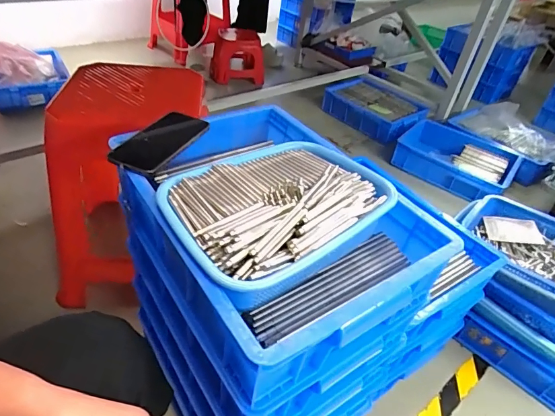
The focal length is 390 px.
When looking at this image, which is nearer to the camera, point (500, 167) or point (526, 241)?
point (526, 241)

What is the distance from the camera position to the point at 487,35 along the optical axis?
1740 millimetres

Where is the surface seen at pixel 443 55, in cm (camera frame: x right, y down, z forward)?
(101.3, -93.7, 240.6)

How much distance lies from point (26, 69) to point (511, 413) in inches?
71.96

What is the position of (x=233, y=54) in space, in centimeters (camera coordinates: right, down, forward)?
(-21.9, -75.2, 186.7)

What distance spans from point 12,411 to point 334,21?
7.862 ft

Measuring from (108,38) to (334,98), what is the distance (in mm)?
1231

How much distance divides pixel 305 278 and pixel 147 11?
1.83 m

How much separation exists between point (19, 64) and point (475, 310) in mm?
1700

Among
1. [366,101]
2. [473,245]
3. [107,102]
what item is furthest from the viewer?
[366,101]

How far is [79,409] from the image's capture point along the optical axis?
0.30 meters

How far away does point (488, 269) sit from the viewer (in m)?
0.74

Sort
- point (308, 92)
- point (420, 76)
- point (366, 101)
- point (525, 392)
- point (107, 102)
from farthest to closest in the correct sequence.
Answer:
point (420, 76) → point (308, 92) → point (366, 101) → point (525, 392) → point (107, 102)

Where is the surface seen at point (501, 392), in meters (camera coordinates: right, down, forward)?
(0.490, 0.405, 0.899)

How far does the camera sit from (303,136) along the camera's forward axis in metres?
0.63

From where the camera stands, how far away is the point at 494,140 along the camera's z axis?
1631 mm

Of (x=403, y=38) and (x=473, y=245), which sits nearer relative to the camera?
(x=473, y=245)

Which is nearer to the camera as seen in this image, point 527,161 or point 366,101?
point 527,161

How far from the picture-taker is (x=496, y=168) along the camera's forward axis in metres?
1.48

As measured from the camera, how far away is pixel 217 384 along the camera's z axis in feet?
1.61

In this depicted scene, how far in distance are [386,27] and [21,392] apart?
2.59 meters

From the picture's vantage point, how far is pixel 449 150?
64.16 inches

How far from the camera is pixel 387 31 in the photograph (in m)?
2.43
